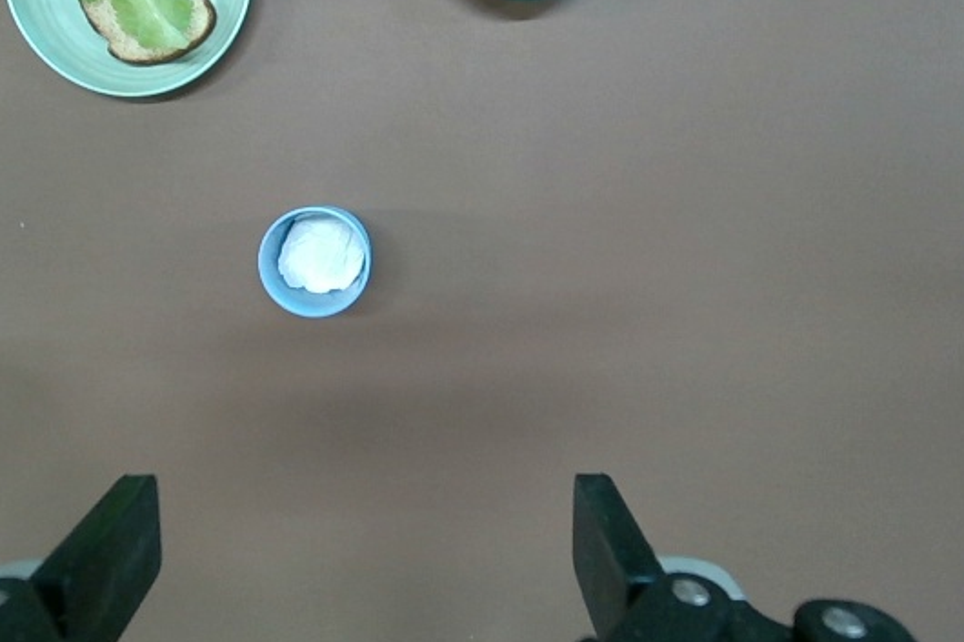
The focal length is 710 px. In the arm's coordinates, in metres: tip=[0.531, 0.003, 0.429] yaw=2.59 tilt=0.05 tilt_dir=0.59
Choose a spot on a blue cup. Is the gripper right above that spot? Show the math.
Blue cup: pixel (304, 302)
Where the gripper would land: (412, 229)
Offset right in the image: about -0.084 m
Offset up in the image: about -0.049 m
Image right, in the arm's axes = (cos(yaw), sin(yaw)) = (cos(2.59), sin(2.59)) = (-0.852, 0.524)
Image up, in the arm's axes = (-sin(yaw), cos(yaw)) = (-0.524, -0.852)
Move = offset right * image right + offset up * image up = -0.084 * (-0.852, 0.524) + (-0.049) * (-0.524, -0.852) = (0.097, -0.002) m
Target = tip + move = (0.531, 0.003) + (0.097, -0.002) = (0.628, 0.001) m
Distance to move = sqrt(0.097^2 + (-0.002)^2) = 0.097 m
Lined up (within 0.02 m)? 0.097 >= 0.02, so no
